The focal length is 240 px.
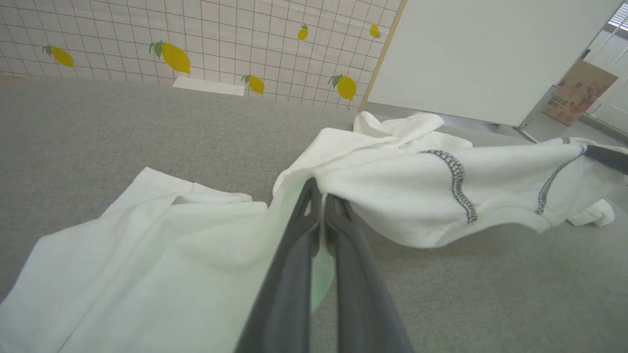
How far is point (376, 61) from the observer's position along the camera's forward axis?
86.9 cm

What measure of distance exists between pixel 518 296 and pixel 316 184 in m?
0.25

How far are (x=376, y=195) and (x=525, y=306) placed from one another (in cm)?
23.2

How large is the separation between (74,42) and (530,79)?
194.3 centimetres

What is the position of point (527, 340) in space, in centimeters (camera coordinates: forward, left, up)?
(19.2, -18.3, -14.8)

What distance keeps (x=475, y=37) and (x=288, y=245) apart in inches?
52.28

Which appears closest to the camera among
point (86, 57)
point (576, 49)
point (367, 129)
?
point (367, 129)

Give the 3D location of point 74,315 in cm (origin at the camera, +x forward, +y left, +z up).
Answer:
(12.9, 13.7, -8.5)

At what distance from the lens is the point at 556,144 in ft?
0.66

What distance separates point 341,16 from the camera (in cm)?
75.2

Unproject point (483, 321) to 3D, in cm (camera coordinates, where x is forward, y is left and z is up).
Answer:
(19.5, -14.4, -13.0)

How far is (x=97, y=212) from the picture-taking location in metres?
0.19

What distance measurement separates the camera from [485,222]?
0.16m

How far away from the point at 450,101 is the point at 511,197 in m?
1.26

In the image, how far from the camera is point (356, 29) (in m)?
0.79

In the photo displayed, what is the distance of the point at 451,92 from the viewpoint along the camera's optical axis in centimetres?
120.3

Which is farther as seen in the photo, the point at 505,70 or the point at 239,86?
the point at 505,70

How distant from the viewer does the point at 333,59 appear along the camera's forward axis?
84.4cm

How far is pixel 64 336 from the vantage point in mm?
123

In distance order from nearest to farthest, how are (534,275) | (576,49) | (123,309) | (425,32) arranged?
(123,309)
(534,275)
(425,32)
(576,49)

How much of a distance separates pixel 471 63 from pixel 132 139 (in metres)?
1.35

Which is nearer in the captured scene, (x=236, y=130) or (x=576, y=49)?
(x=236, y=130)

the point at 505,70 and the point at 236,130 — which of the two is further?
the point at 505,70
